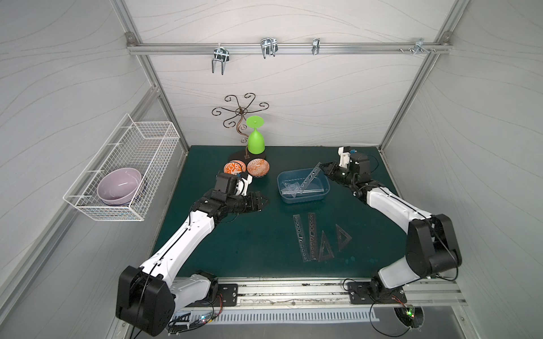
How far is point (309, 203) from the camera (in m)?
1.005
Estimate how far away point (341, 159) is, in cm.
80.7
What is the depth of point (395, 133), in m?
1.153
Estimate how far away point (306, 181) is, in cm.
90.7
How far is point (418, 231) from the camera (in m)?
0.453
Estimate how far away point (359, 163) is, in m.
0.680
